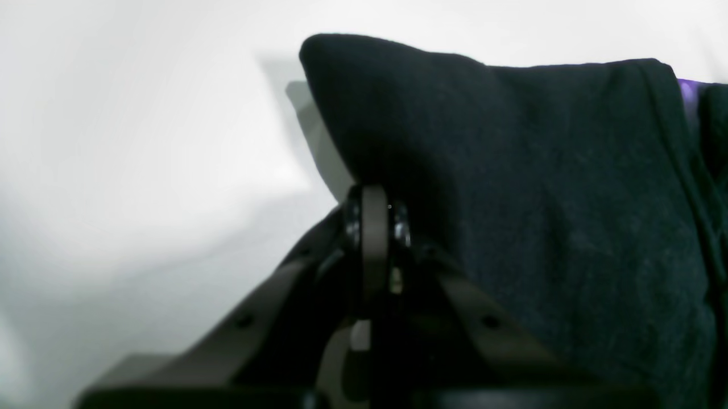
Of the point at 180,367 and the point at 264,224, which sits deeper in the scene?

the point at 264,224

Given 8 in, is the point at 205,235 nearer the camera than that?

yes

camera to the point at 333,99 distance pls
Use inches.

4.5 in

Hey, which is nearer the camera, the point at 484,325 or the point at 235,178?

the point at 484,325

